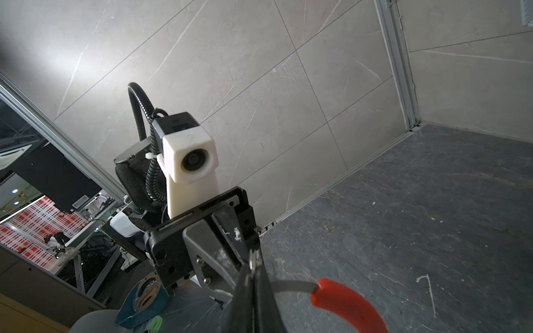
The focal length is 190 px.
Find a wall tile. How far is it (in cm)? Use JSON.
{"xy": [345, 58], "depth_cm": 61.5}
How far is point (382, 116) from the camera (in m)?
0.703
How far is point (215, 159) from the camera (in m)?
0.144
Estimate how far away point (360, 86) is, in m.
0.655
